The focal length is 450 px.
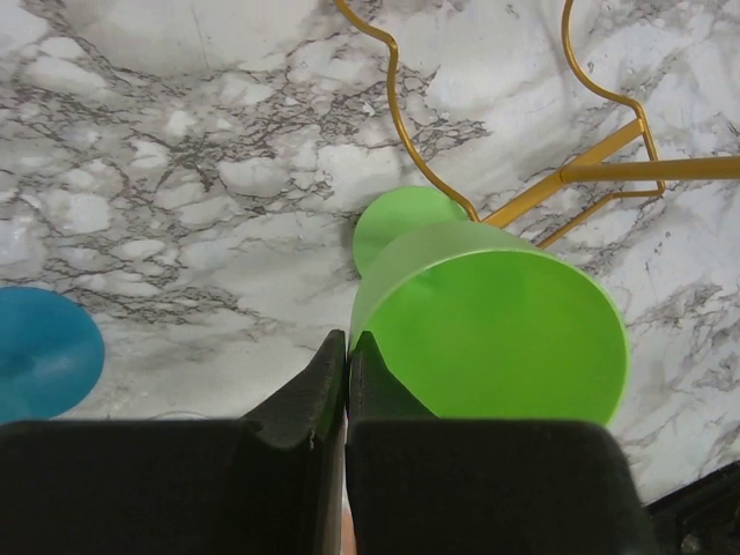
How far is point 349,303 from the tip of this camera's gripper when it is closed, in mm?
154

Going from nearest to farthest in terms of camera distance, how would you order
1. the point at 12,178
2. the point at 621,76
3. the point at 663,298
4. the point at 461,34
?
the point at 12,178 < the point at 461,34 < the point at 621,76 < the point at 663,298

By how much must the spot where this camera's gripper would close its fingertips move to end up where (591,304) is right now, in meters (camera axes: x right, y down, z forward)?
(0.074, -0.012, -0.011)

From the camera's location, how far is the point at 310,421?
77 millimetres

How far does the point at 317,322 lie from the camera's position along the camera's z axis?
29.7 cm

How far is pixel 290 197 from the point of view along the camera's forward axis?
27.7cm

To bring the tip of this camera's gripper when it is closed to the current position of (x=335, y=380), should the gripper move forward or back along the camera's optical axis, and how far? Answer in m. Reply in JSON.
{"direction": "back", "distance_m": 0.048}

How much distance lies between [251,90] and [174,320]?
0.141 meters

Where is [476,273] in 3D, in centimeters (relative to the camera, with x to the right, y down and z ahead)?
(4.1, -0.4, 18.1)

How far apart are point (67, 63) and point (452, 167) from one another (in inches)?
9.00

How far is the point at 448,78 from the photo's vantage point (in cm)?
30.1

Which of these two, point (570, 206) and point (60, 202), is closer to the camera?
point (60, 202)

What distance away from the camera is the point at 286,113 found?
0.268 metres

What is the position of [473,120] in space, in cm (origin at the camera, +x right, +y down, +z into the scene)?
(6.9, -11.3, 31.3)

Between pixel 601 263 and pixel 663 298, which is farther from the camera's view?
pixel 663 298

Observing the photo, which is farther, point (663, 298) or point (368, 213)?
point (663, 298)

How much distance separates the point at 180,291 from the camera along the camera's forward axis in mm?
263

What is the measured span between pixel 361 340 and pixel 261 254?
0.164 metres

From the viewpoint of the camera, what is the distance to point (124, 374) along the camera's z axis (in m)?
0.259

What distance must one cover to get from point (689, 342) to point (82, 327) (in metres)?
0.506

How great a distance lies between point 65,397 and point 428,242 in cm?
22.9

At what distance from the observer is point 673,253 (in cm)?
40.9

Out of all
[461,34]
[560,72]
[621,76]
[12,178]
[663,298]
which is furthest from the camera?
[663,298]

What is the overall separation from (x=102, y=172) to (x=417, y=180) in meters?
0.187

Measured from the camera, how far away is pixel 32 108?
0.224 m

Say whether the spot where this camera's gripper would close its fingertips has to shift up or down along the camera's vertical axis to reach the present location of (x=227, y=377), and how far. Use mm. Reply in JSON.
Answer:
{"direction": "down", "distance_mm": 40}

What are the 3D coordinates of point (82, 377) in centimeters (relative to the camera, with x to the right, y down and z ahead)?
(-16.3, 5.3, 25.0)
